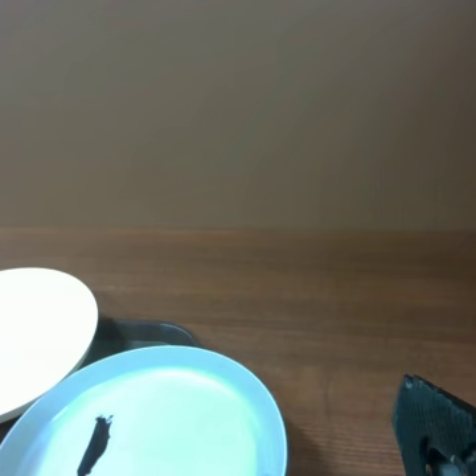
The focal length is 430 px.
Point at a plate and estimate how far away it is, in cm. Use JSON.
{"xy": [163, 405], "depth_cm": 31.4}
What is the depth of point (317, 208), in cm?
58.8
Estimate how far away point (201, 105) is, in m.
0.55
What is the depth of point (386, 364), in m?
0.36
